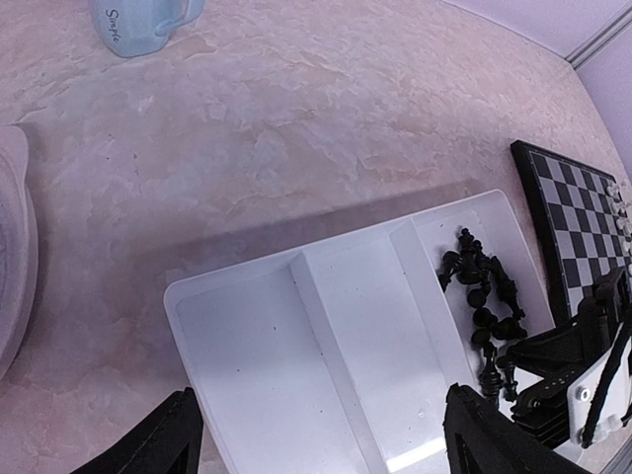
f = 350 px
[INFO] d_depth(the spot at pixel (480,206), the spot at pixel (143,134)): 7 centimetres.
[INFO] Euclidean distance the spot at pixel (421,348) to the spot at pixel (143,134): 25 centimetres.
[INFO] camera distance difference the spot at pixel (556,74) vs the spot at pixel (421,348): 28 centimetres.
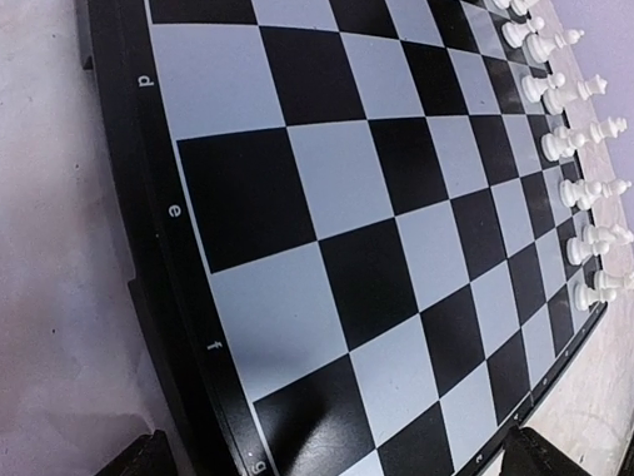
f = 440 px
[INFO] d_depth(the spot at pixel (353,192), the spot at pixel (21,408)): 6 centimetres.
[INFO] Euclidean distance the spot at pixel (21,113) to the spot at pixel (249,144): 6 centimetres.
